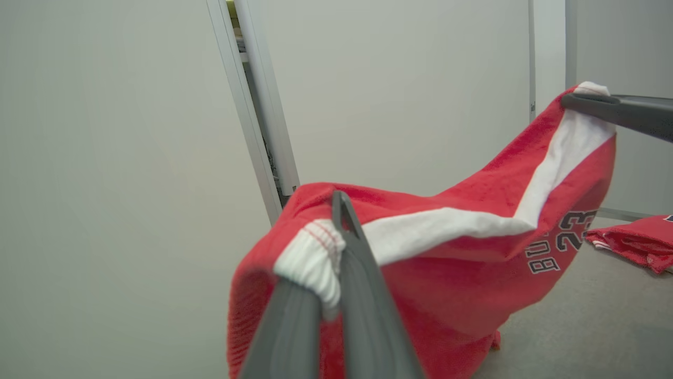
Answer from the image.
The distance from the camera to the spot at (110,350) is 39.4 cm.
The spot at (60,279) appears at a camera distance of 34.8 cm.
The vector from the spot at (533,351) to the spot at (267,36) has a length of 60.0 cm.
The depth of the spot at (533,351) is 26.9 cm.
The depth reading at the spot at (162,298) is 42.6 cm.
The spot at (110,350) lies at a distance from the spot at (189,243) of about 21.0 cm.
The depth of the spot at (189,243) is 43.6 cm.
